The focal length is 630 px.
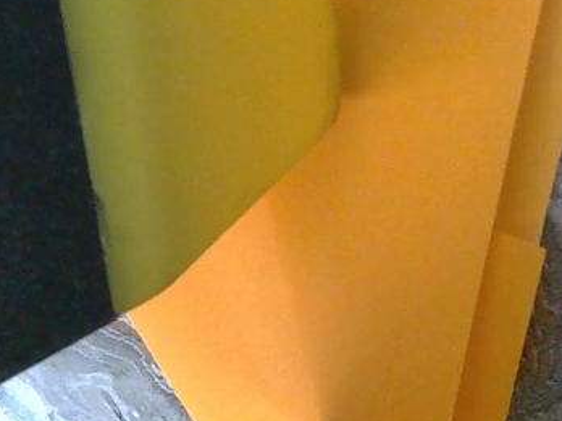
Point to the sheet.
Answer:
[433,179]

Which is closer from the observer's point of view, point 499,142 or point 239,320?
point 499,142

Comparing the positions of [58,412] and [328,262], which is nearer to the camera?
[328,262]

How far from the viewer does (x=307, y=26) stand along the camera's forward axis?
0.070 m

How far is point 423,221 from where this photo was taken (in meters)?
0.080

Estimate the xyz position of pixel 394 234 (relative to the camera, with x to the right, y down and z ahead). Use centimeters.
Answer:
(1.5, 0.3, 8.2)

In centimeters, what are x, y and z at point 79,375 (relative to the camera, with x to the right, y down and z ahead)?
(-4.2, 3.5, 13.1)

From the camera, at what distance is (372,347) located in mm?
87

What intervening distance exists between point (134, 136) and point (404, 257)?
44 mm

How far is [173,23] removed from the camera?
0.169 feet

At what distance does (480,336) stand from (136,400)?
0.073 m

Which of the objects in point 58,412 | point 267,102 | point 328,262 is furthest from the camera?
point 58,412

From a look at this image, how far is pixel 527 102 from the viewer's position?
0.235 feet

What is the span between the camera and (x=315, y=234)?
0.289 ft

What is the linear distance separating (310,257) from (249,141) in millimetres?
31

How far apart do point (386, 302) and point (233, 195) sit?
3.3cm

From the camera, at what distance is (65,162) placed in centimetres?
4.7

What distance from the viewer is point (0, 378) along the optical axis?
0.050 meters
